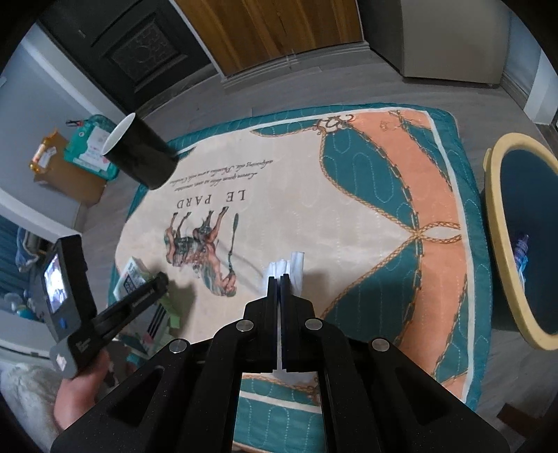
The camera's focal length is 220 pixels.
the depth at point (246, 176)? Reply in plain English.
Roughly 0.25m from the viewpoint.
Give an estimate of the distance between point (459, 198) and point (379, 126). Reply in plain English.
That's roughly 0.12m.
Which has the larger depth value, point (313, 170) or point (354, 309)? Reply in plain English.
Point (313, 170).
